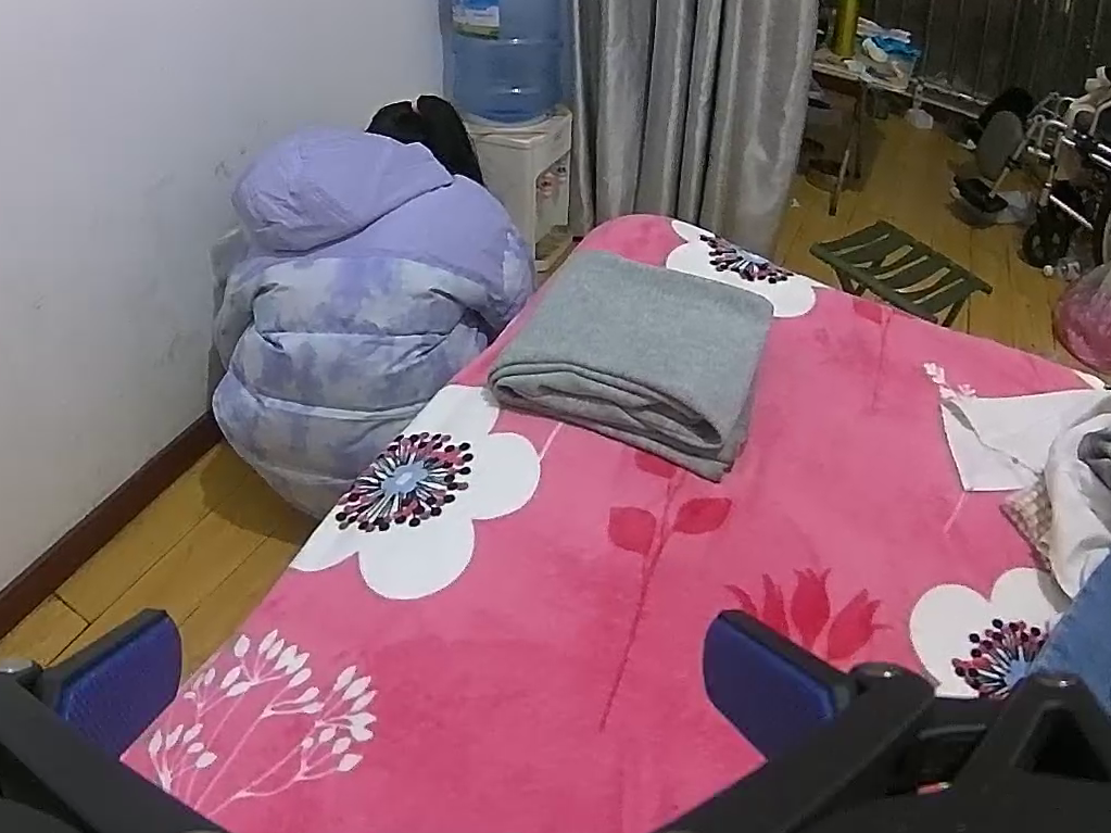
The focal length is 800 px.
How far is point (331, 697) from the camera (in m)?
0.563
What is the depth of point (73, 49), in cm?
97.5
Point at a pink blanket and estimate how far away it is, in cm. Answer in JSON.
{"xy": [600, 555], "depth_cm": 65.1}
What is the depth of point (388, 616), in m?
0.618
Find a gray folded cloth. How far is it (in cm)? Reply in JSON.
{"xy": [638, 349], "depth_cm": 77.2}
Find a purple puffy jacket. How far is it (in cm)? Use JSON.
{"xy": [361, 305], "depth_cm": 106.0}
